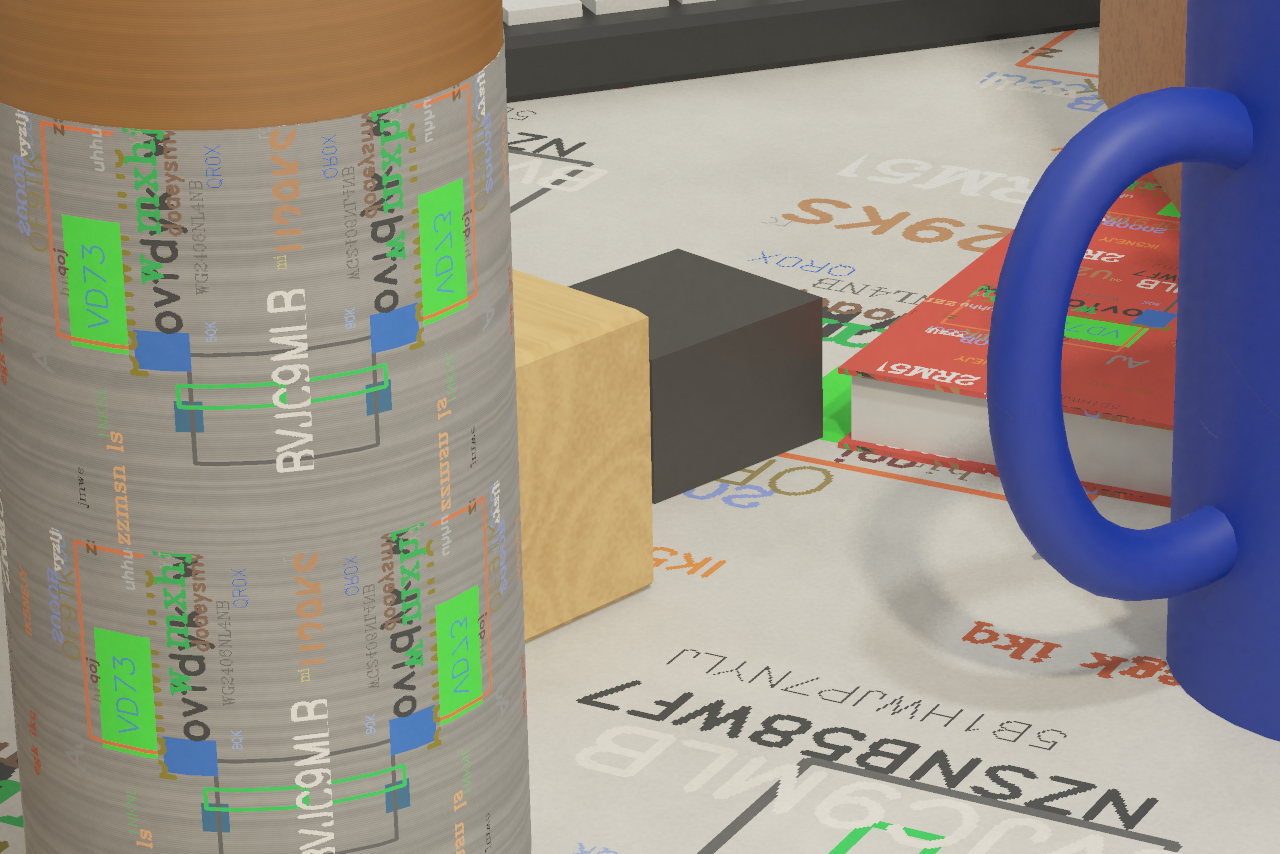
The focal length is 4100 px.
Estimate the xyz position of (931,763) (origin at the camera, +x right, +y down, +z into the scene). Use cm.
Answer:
(4.0, 4.6, 56.2)

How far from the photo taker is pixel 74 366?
45.9 centimetres

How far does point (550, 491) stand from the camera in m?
0.594

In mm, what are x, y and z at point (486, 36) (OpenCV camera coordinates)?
(-17, -44, 461)

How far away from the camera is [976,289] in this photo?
0.693 m

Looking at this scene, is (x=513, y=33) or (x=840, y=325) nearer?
(x=840, y=325)

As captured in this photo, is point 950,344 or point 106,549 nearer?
point 106,549

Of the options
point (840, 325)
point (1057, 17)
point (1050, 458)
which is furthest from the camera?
point (1057, 17)

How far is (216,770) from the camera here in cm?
47.3

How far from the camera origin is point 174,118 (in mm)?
443

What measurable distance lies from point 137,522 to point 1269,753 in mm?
178

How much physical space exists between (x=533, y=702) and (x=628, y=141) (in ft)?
0.823

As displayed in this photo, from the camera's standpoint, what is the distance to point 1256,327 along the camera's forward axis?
0.548 meters

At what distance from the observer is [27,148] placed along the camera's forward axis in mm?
452

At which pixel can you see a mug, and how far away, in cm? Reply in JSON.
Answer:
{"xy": [1213, 364], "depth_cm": 55.8}

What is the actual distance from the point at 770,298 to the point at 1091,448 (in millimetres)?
58

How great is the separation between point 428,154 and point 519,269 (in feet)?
0.959

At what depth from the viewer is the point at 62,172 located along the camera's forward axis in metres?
0.450
